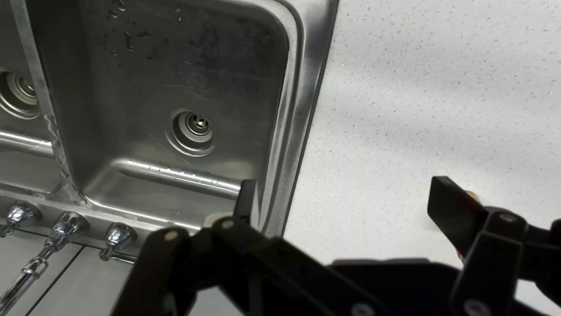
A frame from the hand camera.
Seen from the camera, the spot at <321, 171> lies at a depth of 51.4cm.
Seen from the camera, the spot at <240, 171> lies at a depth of 67.3cm.
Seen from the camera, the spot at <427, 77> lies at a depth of 41.4cm.
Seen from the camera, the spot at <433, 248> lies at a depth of 56.3cm.
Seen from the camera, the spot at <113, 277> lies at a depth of 66.1cm.
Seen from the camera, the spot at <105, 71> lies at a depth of 59.0cm.
